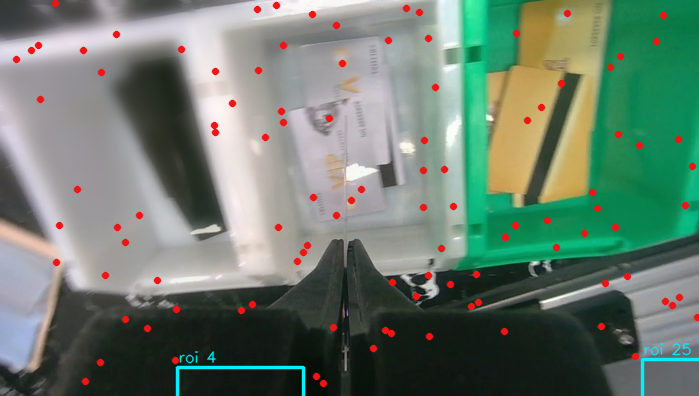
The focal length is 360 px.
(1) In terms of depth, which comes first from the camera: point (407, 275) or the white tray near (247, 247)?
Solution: the white tray near (247, 247)
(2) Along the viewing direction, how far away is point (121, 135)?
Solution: approx. 26.0cm
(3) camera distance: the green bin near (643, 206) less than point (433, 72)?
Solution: nope
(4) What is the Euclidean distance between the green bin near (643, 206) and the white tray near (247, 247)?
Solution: approx. 23.4cm
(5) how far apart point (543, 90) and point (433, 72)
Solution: approx. 10.5cm
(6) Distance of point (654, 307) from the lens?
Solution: approx. 30.0cm
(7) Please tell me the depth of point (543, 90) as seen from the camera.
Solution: approx. 23.4cm
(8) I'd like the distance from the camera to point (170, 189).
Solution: approx. 27.1cm
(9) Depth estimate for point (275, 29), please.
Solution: approx. 17.5cm
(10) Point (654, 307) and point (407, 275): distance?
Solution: approx. 21.2cm
